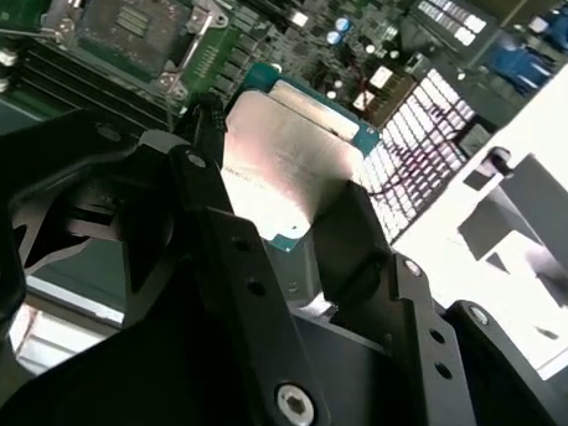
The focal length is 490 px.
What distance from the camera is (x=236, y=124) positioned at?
0.143m

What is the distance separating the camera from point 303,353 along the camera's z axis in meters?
0.075

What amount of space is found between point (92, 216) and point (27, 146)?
0.068 feet

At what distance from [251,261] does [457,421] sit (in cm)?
4.1

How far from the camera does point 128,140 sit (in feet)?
0.353

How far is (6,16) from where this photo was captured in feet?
0.958

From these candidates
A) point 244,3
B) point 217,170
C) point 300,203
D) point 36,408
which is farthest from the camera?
point 244,3

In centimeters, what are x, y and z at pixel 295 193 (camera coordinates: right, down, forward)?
(0.4, -0.6, 15.8)

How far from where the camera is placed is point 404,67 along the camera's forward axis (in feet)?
0.983

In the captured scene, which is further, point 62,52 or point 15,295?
point 62,52

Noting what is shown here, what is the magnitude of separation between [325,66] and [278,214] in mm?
186

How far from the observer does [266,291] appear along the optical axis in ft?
0.270

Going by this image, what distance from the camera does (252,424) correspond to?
61mm

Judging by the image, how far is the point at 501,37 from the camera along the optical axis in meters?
0.208

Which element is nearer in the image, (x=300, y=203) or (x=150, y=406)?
(x=150, y=406)

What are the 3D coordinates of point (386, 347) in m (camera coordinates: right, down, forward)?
(0.020, 0.026, 0.100)

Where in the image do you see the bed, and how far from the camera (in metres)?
(127, 16), 0.295 metres
